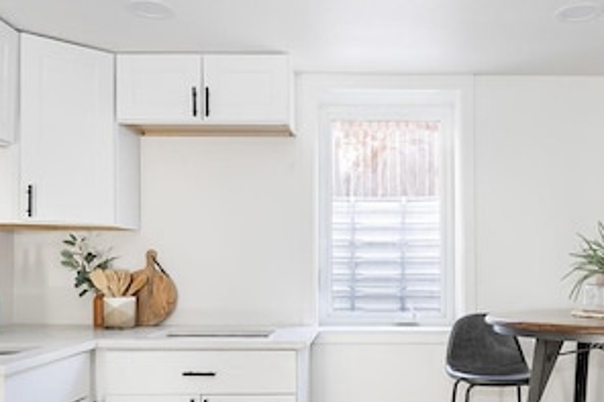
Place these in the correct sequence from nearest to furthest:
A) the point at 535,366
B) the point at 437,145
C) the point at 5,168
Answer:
the point at 535,366, the point at 5,168, the point at 437,145

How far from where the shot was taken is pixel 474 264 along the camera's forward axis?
3.22 m

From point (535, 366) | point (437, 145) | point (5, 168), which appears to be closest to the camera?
point (535, 366)

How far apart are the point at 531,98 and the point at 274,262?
159 centimetres

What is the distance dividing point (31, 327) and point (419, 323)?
6.40ft

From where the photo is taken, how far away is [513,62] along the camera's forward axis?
3085 millimetres

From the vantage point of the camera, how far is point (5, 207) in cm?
293

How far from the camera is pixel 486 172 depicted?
3270 mm

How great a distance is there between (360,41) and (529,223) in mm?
1263

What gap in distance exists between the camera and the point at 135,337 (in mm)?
2884

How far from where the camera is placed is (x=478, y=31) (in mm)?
2701

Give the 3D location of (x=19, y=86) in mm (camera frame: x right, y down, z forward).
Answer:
(-1179, -471, 2993)

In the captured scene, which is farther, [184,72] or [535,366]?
[184,72]

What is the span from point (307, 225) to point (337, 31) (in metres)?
1.01

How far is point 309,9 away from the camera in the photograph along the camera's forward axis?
2.56 metres

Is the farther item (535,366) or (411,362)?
(411,362)

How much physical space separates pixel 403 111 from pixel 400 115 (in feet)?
0.08

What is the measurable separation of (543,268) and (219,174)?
1.75 meters

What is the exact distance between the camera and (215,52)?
3.11 metres

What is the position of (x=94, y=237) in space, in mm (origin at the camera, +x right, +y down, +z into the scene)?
(-1022, 199, 3411)

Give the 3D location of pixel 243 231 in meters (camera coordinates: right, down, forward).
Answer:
(-0.28, 0.17, 3.37)

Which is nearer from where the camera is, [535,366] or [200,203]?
[535,366]

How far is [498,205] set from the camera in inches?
128
